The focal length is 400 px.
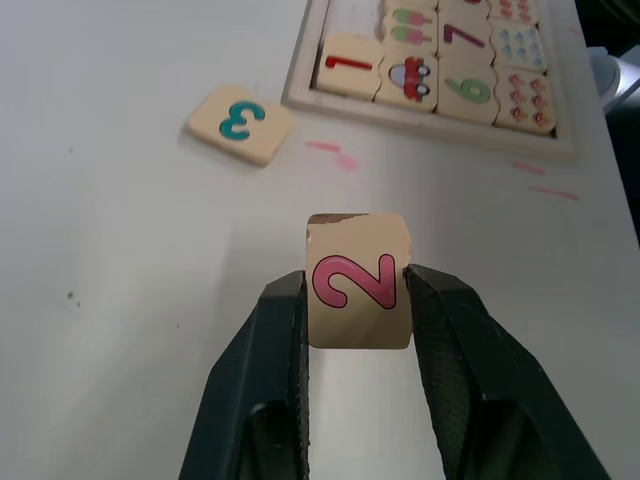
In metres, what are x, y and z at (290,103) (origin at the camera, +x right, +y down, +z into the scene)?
(-0.013, -0.059, 0.170)

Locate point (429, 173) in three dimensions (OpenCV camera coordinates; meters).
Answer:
(0.045, -0.027, 0.163)

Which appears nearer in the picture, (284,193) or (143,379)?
(143,379)

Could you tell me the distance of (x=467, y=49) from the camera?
0.19 metres

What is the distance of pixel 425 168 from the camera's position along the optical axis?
164 millimetres

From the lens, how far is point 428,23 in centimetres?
19.8

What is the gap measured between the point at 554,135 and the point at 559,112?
0.56 inches

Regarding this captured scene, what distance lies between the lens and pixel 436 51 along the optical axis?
189mm

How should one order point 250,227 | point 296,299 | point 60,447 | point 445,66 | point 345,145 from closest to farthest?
point 296,299 → point 60,447 → point 250,227 → point 345,145 → point 445,66

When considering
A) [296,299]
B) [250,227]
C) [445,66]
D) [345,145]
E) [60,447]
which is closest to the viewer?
[296,299]

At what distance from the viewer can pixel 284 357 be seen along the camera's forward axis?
0.219ft

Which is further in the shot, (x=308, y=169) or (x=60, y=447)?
(x=308, y=169)

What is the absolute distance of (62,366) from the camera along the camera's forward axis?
0.11 m

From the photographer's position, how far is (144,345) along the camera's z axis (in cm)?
12.0

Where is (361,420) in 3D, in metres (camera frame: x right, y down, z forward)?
(0.012, 0.054, 0.118)

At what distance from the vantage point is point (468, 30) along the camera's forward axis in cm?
19.9

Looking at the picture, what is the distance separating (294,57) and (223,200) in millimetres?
83

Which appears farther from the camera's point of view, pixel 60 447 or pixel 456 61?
pixel 456 61

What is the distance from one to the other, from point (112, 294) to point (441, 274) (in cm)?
10.1

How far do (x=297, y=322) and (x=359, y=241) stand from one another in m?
0.03

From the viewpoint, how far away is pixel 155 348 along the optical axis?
0.12 metres
